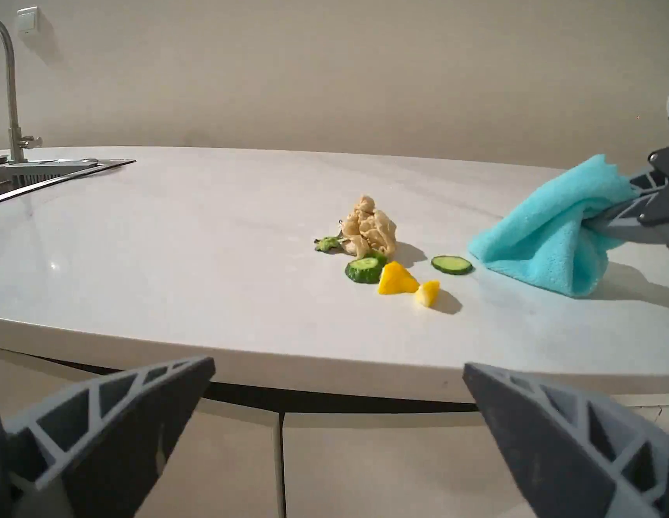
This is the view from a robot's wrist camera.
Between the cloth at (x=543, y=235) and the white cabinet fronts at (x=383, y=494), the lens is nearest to the white cabinet fronts.
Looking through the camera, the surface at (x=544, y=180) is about 72.6 cm away.
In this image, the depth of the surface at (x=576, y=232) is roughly 24.1 cm.
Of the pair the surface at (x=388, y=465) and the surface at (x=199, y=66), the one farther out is the surface at (x=199, y=66).
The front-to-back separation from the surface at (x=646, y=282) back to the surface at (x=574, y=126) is 78.8 cm.
